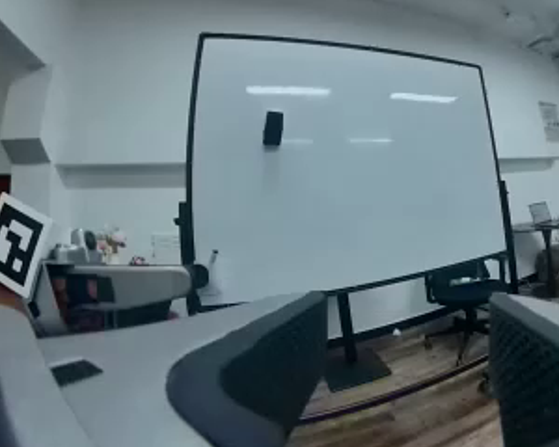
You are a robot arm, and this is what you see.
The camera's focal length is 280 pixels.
(1) Tell me the distance from the viewpoint to the office chair near column 459, row 289.
Solution: 181 cm
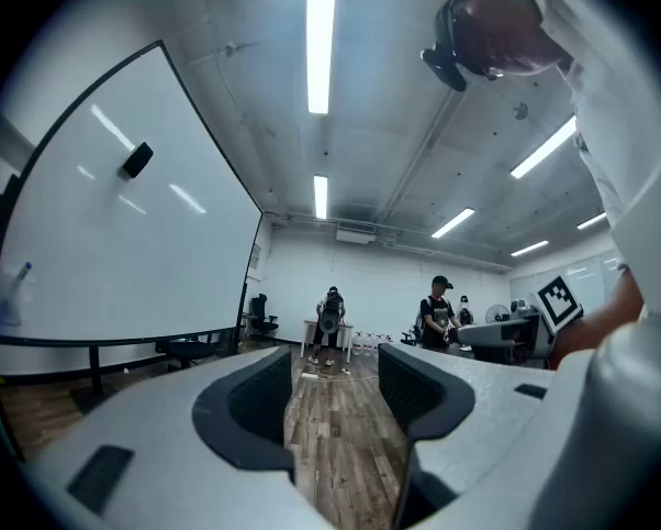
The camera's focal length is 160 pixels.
(2) Tell me the distance from the viewpoint to point column 429, row 323.
Solution: 185 cm
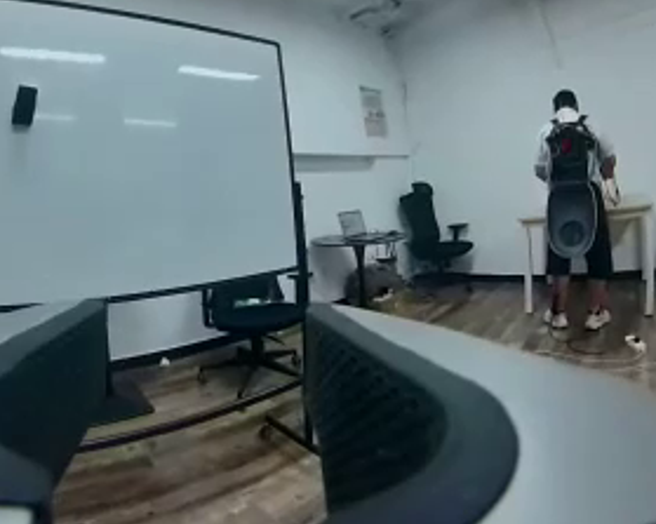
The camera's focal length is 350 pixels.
(3) Tell me the distance from the viewpoint to the office chair near column 252, row 320.
Solution: 211 cm
